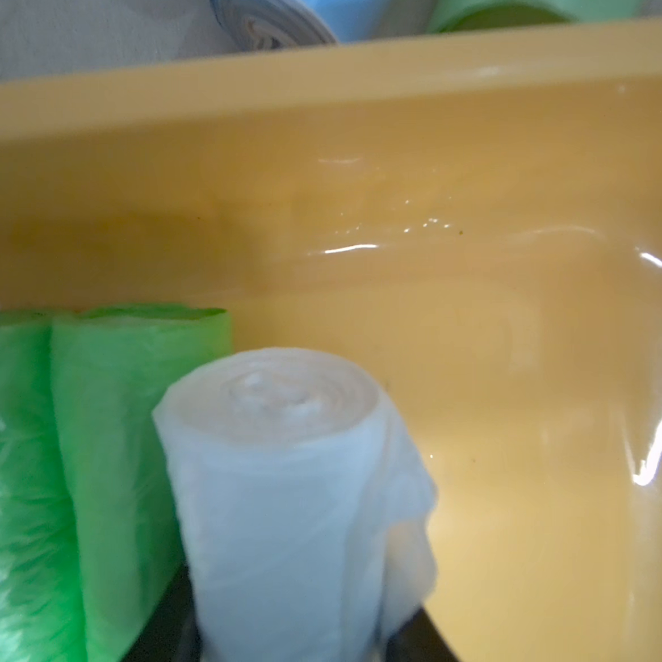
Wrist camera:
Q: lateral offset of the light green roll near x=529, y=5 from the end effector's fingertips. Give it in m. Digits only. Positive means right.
+0.055
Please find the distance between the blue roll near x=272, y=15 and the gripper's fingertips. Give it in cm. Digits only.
11.5
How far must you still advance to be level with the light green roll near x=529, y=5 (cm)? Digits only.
4.5
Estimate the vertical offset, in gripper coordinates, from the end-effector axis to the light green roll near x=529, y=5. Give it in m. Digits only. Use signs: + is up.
+0.107
